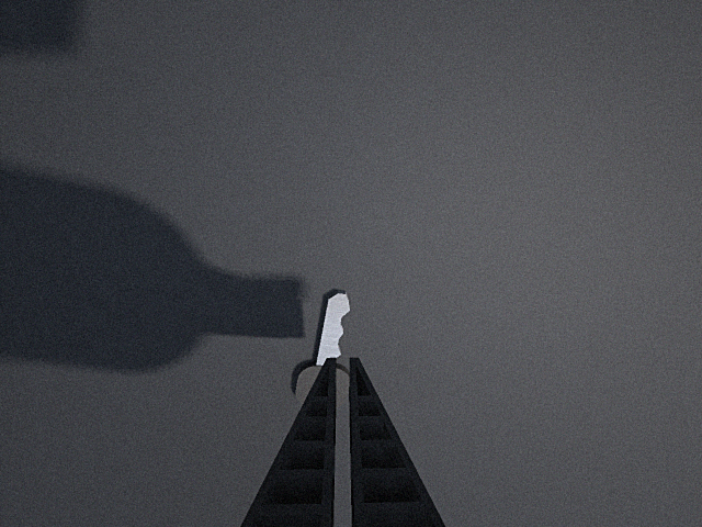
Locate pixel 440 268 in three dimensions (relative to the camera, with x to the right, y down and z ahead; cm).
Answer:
(3.2, 0.2, 12.1)

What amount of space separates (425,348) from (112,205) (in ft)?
0.400

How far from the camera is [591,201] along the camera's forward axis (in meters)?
0.114

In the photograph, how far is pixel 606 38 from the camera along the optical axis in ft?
0.316

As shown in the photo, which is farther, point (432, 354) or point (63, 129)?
point (432, 354)

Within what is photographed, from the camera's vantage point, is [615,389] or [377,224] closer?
[377,224]

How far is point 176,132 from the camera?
0.330 feet

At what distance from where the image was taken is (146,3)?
3.49 inches

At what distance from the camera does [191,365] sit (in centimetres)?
13.3

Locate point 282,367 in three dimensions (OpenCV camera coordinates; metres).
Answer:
(-0.028, 0.042, 0.135)

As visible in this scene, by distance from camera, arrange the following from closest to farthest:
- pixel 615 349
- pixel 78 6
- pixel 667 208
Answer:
pixel 78 6, pixel 667 208, pixel 615 349

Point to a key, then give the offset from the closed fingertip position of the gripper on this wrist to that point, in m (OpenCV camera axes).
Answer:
[328,349], offset (-0.006, -0.003, 0.024)

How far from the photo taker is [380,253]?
118 mm

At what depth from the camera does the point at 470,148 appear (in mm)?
106

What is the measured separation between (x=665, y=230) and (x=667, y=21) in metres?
0.066

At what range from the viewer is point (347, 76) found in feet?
0.318

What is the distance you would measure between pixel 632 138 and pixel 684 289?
2.63 inches

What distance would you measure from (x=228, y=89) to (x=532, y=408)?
0.172 metres
